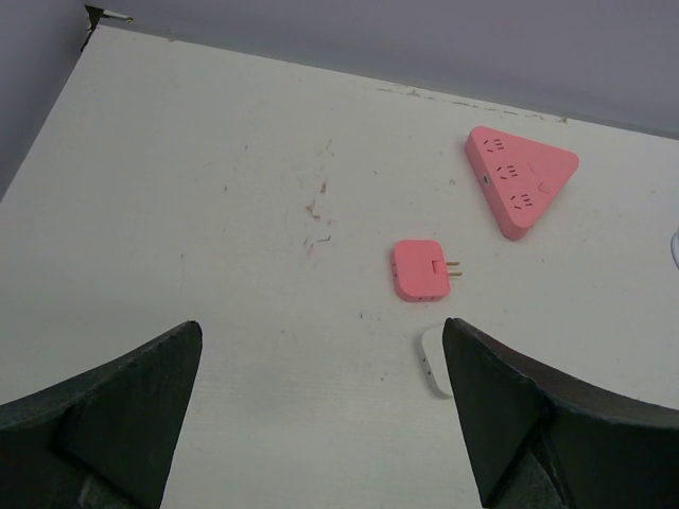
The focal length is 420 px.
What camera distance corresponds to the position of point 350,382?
14.78 inches

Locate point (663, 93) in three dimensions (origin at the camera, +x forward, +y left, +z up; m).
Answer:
(0.606, -0.470, 0.243)

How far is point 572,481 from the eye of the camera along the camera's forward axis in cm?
6.7

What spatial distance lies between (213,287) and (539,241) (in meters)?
0.373

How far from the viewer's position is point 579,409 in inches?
2.71

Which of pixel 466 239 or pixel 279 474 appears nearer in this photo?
pixel 279 474

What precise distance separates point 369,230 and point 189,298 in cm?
19.7

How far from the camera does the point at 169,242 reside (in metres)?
0.405

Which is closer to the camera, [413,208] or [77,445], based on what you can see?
[77,445]

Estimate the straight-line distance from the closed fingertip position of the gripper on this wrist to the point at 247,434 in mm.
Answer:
239

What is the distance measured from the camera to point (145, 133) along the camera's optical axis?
1.507 feet

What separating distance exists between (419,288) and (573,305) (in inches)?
7.35

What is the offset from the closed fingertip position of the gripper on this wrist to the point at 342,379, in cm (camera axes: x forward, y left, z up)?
(22.7, -0.4, -8.6)

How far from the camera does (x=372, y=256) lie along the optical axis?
1.444 feet

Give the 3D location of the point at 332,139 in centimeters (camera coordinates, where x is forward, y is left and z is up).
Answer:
(50.5, 1.7, 14.5)

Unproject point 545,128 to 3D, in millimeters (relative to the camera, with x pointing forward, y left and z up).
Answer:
(588, -286, 185)

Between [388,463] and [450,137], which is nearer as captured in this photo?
[388,463]

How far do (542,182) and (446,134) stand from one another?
0.458ft

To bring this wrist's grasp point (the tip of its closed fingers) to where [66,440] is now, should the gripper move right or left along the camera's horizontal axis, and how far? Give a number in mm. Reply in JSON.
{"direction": "left", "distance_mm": 43}

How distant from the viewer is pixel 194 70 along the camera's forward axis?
1.694 feet

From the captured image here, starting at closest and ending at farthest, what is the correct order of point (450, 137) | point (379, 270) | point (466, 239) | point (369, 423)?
point (369, 423)
point (379, 270)
point (466, 239)
point (450, 137)

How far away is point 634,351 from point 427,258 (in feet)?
0.828

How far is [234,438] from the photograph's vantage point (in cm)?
33.7

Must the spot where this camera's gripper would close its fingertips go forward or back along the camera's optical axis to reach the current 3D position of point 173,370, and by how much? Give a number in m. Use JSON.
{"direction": "back", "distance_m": 0.026}

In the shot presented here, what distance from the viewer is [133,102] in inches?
18.72

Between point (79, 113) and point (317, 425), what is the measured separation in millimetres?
421

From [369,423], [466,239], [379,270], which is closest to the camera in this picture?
[369,423]
